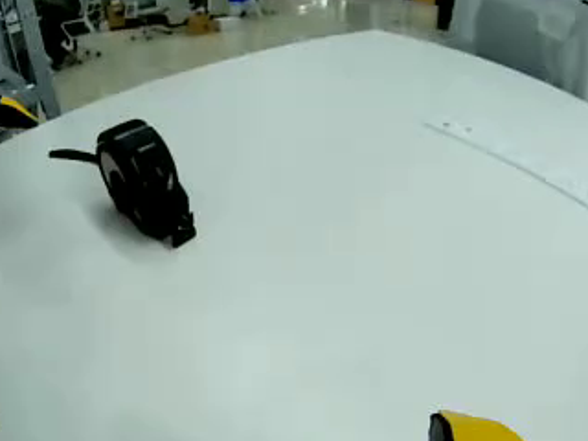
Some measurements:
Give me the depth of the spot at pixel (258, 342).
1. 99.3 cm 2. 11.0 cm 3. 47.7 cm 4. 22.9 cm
4
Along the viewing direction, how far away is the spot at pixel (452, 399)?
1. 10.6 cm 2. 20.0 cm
2
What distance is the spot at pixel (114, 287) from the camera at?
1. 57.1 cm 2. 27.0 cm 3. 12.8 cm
2
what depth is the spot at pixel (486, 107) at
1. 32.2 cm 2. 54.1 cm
2
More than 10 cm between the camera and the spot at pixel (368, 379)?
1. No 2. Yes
2
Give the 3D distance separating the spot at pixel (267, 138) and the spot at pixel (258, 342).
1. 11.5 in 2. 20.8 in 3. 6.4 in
1
